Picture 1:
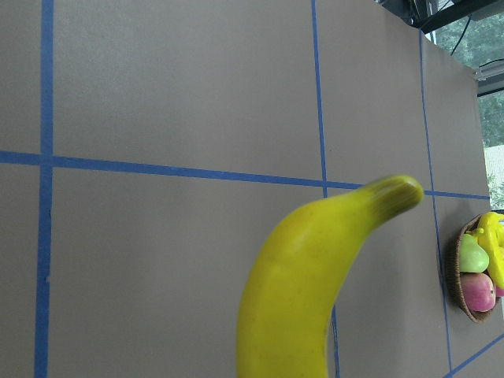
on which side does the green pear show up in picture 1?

right

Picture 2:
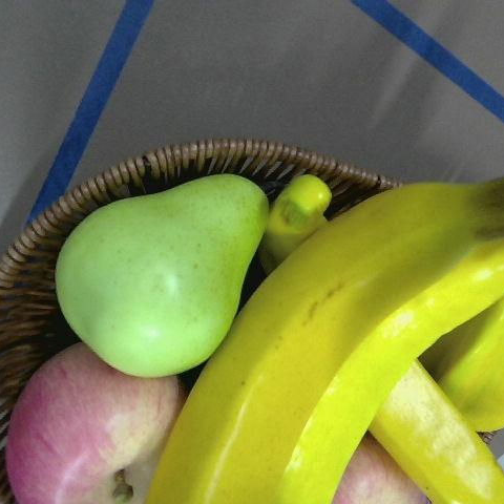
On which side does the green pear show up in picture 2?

left

